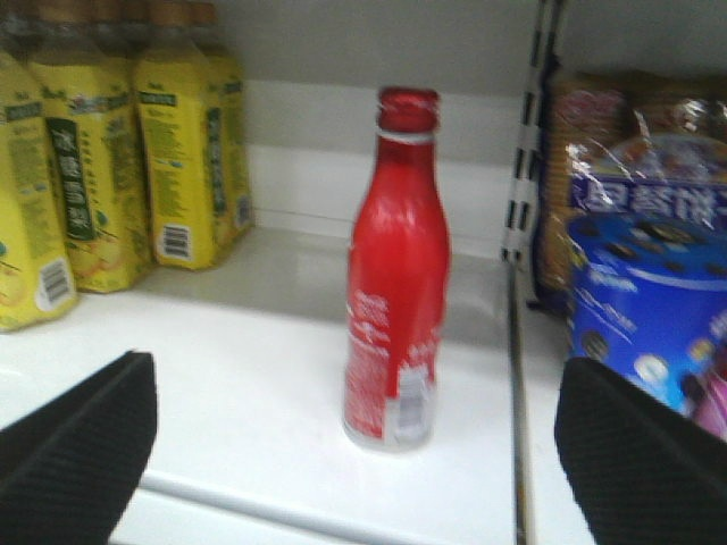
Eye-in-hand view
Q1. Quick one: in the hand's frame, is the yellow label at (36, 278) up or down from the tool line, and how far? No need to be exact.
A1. You'd move 0.08m down.

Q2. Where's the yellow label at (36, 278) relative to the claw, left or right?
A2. It's left for the yellow label at (36, 278).

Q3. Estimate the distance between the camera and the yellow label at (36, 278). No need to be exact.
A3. Roughly 0.39m.

